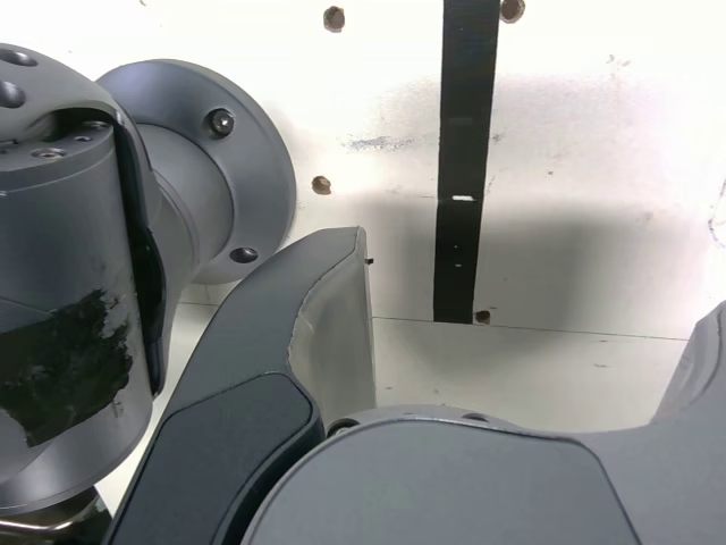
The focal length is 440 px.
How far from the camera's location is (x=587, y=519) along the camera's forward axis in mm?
48

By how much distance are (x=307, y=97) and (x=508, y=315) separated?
0.139m

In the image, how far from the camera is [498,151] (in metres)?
0.180

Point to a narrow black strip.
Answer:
[465,170]

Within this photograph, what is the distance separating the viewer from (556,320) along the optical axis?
0.218 metres

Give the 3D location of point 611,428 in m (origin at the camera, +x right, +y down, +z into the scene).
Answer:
(0.144, 0.089, 0.250)

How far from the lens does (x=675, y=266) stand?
0.635 ft

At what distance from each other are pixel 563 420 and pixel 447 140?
176mm

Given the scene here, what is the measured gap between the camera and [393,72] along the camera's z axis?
6.73 inches

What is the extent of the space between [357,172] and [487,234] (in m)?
0.064

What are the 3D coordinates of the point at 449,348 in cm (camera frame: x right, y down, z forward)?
(4.8, 4.0, 23.7)

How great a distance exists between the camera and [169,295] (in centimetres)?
14.4

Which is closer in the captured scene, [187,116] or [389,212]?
[187,116]

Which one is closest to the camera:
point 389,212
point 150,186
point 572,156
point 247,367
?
point 247,367

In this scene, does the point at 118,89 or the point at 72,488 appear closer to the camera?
the point at 72,488

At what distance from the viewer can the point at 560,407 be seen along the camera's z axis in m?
0.248

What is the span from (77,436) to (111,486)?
31.9 cm

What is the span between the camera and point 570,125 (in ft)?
0.560
